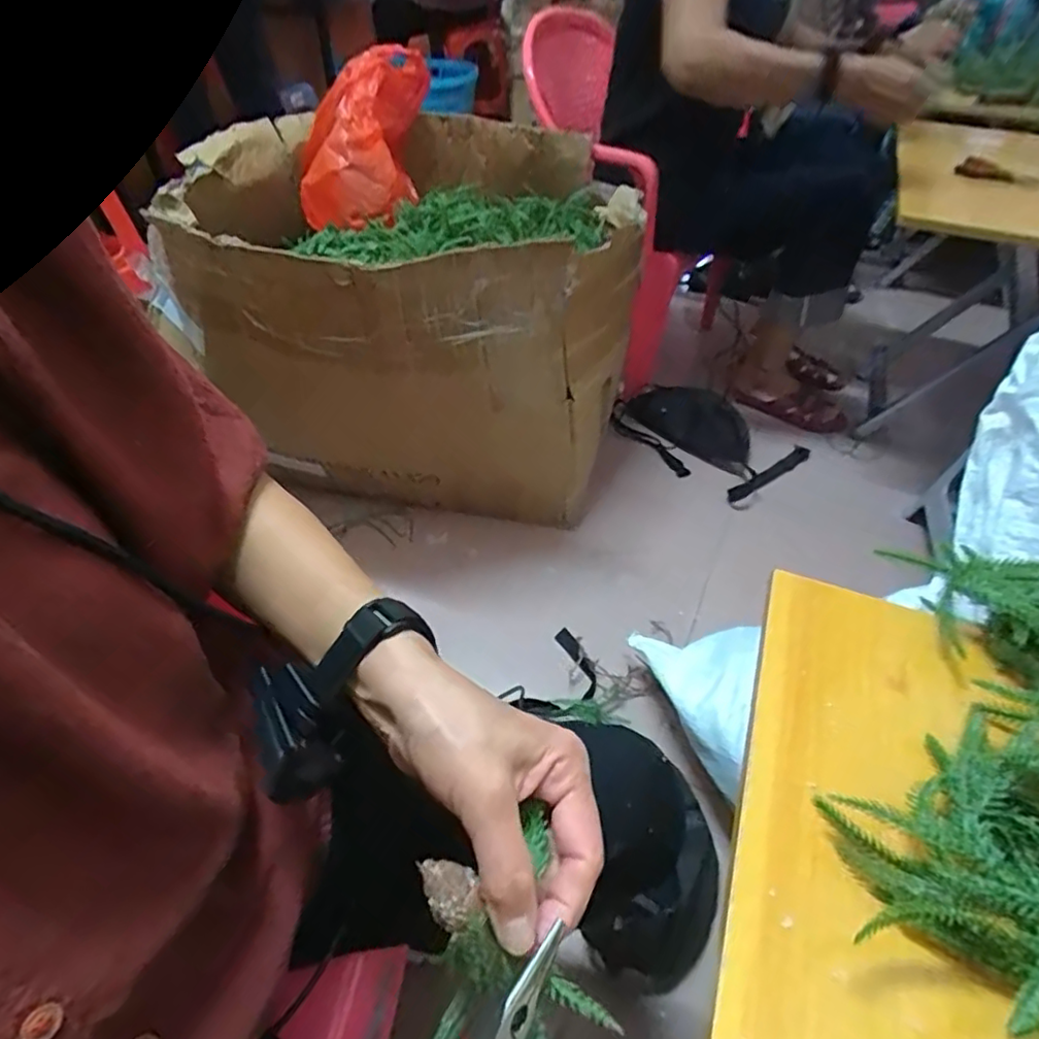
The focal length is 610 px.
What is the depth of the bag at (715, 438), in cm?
134.5
